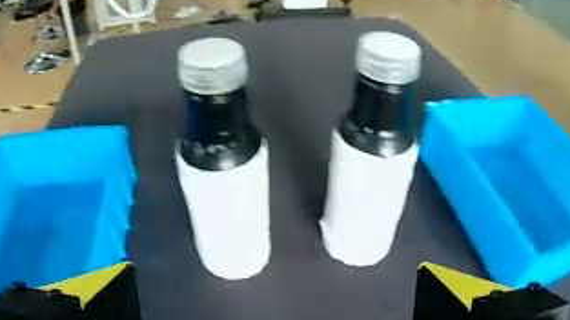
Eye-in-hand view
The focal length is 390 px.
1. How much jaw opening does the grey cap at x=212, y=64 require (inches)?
Roughly 1.5 in
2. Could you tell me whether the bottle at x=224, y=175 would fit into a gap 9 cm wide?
Yes
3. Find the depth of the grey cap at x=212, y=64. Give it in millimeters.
Roughly 209 mm
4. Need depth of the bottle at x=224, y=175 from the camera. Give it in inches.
Roughly 9.4 in
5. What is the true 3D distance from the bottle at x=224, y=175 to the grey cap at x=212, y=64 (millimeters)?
Roughly 71 mm
